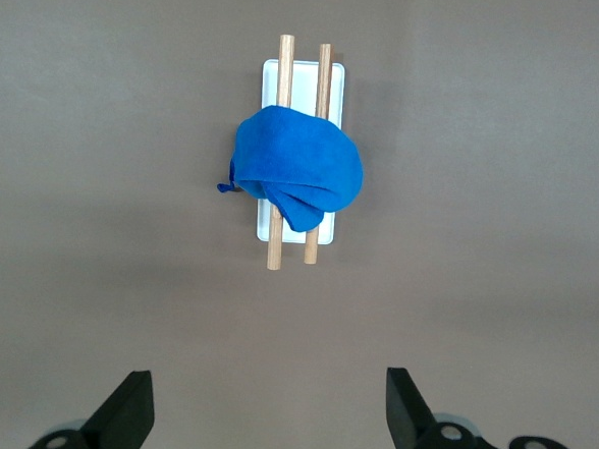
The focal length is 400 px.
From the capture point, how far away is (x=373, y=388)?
0.597 metres

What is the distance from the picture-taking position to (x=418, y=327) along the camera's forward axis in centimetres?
57.9

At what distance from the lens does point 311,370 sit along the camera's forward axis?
0.592 m

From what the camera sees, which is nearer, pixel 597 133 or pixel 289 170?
pixel 289 170

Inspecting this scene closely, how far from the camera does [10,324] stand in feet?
1.895

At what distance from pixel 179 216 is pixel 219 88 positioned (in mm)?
182

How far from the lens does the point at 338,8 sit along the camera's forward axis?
50.2 cm

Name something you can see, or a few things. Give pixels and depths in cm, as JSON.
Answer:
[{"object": "towel", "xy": [300, 167], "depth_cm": 39.7}, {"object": "rack", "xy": [304, 73], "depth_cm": 51.0}]

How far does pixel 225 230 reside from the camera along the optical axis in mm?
553

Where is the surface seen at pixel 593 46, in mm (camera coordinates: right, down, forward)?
(378, -230, 509)

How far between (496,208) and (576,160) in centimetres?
12.2

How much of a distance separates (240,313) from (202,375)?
4.65 inches

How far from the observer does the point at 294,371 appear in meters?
0.592

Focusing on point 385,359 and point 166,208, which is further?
point 385,359

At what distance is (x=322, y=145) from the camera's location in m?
0.417

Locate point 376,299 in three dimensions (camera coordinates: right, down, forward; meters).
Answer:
(0.111, 0.109, 0.572)

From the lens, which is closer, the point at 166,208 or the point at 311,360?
the point at 166,208

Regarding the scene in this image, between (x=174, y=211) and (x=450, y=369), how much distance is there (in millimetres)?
468
